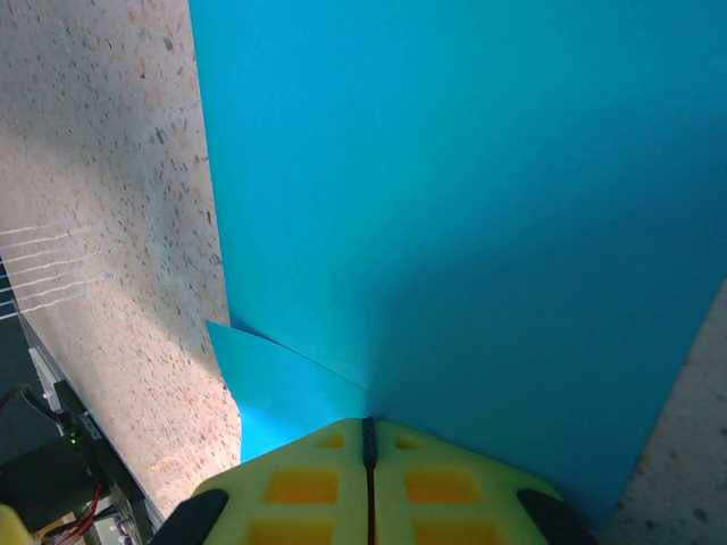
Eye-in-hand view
The z-distance from the camera to the point at (512, 268) is 6.0 cm.
Between the point at (676, 226) and the point at (122, 227), the object deeper in the scene is the point at (122, 227).
The camera sees the point at (111, 410) at a depth of 31.6 cm.
The picture puts the point at (27, 182) at a depth of 28.0 cm.
The real-world distance between the point at (111, 410) and the point at (122, 227) is approximately 20.3 cm.
The direct distance between the point at (27, 182) and the point at (506, 281) works out to 32.7 cm.
The distance from the camera to the point at (506, 281) is 6.1 cm.
Seen from the camera, the point at (643, 411) lies at a depth of 5.3 cm.
